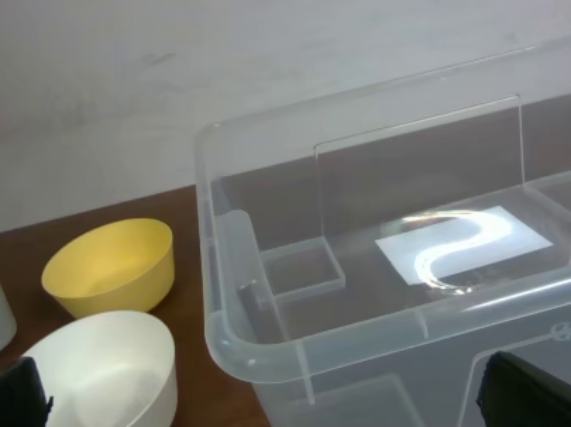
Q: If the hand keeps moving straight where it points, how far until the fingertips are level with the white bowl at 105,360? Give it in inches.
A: about 7.4 inches
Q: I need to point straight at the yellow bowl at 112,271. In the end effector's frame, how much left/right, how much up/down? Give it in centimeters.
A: left by 15.3 centimeters, down by 17.1 centimeters
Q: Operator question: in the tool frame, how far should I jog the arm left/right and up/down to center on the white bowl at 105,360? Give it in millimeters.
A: left by 121 millimeters, down by 172 millimeters
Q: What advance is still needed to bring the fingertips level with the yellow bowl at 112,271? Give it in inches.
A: about 12.1 inches
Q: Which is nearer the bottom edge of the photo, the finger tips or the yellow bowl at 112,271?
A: the finger tips
